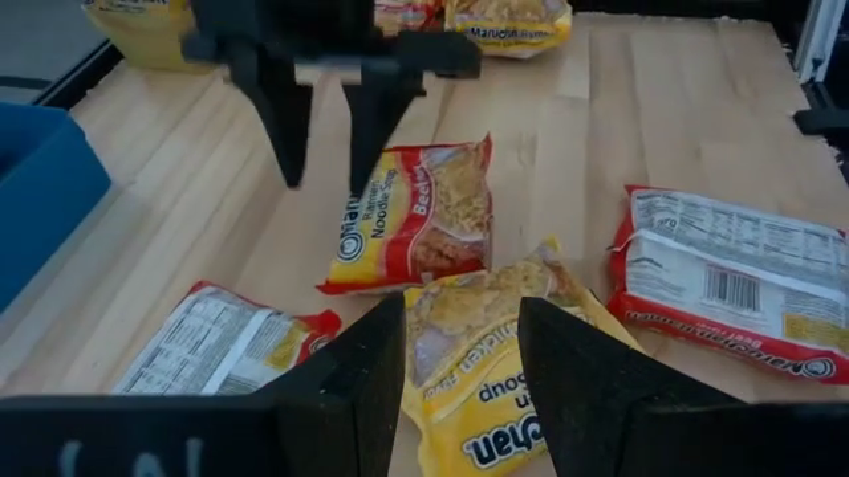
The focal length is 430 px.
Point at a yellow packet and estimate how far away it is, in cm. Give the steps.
Pixel: (514, 27)
Edges: (450, 29), (571, 29)
Size in the image = 571 - 450 = 121 px
Real size ≈ 11.9 cm
Distance = focal length × real size / size in the image = 430 × 11.9 / 121 = 42.3 cm
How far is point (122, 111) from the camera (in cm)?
44.0
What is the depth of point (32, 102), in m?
0.431
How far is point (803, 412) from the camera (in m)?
0.035
